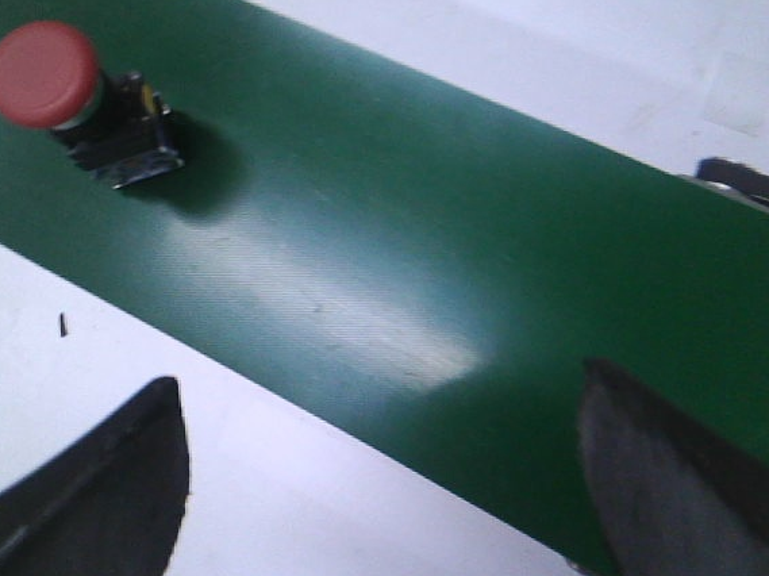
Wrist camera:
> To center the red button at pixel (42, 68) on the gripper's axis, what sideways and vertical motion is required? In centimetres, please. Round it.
Roughly 10 cm to the left and 5 cm up.
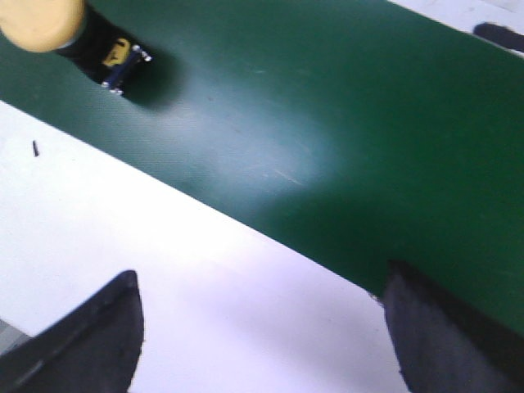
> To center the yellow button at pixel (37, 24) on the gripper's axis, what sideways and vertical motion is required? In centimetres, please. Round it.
Roughly 9 cm to the left and 7 cm up.
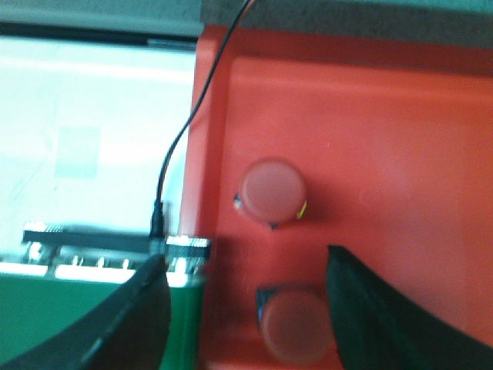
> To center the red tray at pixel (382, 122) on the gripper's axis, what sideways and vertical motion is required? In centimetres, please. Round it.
Roughly 10 cm to the right and 1 cm up.
